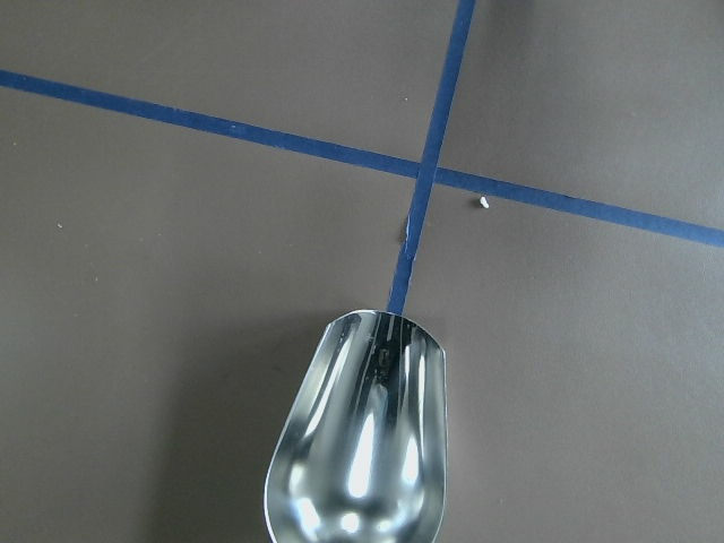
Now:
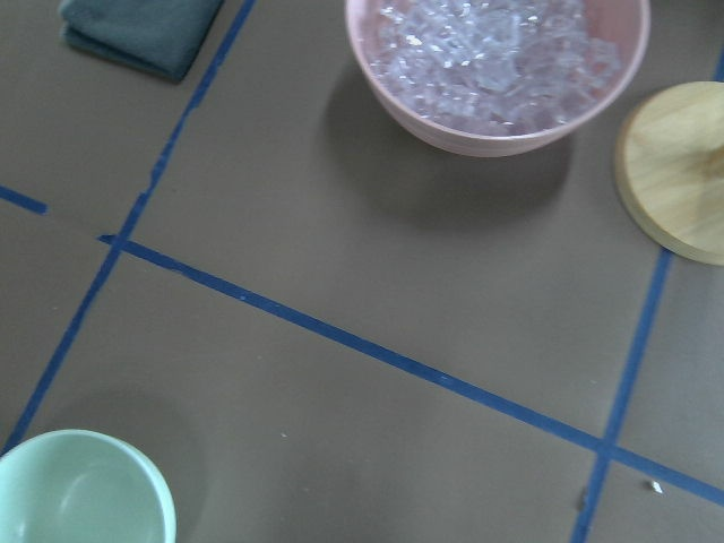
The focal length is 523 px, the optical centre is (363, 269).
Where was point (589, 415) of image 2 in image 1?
[406, 140]
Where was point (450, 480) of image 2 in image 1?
[257, 237]
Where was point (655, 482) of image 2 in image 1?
[482, 198]
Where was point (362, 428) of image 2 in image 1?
[149, 200]
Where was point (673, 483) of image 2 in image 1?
[502, 195]
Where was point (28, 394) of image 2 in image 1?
out of view
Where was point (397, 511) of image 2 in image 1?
[203, 282]
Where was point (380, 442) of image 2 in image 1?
[172, 212]
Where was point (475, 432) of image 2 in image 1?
[278, 181]
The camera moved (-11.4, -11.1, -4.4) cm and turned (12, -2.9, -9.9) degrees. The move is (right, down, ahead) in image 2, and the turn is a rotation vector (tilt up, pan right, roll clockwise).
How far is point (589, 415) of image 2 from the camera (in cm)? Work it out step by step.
Same point in image 1: (406, 140)
Lens distortion: small
Corrected for the turn = (406, 140) rotated by (-12, 2.9, 9.9) degrees = (443, 262)
Parallax in y = 262 − 415 = -153 px
Pixels from centre = 262 − 269 = -7 px
Depth = (focal length × move down − pixels from centre × move ahead) ÷ parallax = (523 × (-11.1) − (-7) × (-4.4)) ÷ (-153) = (-5805.3 − 30.8) ÷ (-153) = -5836.1 ÷ (-153) = 38.1 cm
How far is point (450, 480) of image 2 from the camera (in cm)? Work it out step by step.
Same point in image 1: (257, 237)
Lens distortion: small
Corrected for the turn = (257, 237) rotated by (-12, 2.9, 9.9) degrees = (281, 331)
Parallax in x = 281 − 450 = -169 px
Pixels from centre = 281 − 363 = -82 px
Depth = (focal length × move right − pixels from centre × move ahead) ÷ parallax = (523 × (-11.4) − (-82) × (-4.4)) ÷ (-169) = (-5962.2 − 360.8) ÷ (-169) = -6323 ÷ (-169) = 37.4 cm
